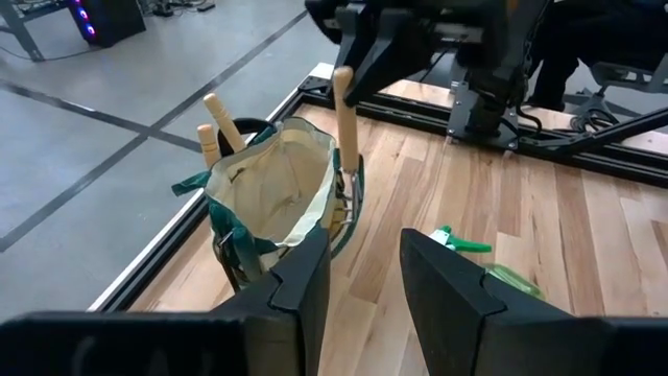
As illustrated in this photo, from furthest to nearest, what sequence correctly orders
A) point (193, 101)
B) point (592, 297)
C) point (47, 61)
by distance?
point (47, 61) > point (193, 101) > point (592, 297)

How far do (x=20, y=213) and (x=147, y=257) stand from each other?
1.708 m

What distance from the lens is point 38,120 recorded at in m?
2.121

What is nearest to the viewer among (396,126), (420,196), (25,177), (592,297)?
(592,297)

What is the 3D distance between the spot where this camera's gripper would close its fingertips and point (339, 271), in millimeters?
349

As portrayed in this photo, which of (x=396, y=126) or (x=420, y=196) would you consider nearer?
(x=420, y=196)

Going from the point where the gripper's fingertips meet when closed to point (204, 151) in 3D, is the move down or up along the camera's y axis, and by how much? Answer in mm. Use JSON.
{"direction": "up", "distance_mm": 63}

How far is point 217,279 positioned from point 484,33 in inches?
15.51

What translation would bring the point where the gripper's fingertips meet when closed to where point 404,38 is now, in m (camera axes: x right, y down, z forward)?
(0.043, -0.139, 0.154)

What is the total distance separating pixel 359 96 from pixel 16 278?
1748mm

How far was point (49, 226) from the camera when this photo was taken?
5.043ft

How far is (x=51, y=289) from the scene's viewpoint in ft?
4.313

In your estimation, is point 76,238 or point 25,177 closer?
point 76,238

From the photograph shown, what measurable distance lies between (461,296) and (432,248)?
0.024 m

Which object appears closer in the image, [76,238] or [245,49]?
[76,238]

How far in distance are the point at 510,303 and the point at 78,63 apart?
350.9 centimetres

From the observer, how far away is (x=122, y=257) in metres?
1.421

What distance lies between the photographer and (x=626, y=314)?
41.2 centimetres

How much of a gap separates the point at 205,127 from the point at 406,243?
32.9 centimetres

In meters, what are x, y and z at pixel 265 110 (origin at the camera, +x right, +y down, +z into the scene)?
(-0.472, -0.537, 2.248)

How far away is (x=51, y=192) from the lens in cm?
168.8

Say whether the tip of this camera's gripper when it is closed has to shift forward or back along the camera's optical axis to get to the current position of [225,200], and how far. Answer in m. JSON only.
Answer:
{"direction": "forward", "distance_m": 0.273}

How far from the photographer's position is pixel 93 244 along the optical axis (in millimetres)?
1468

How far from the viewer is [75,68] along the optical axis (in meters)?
2.619

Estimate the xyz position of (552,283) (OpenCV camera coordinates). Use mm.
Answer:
(284, 122, 440)

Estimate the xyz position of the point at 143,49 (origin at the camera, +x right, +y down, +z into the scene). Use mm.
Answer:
(-1668, -1220, 2892)

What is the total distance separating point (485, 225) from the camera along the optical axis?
0.507 m
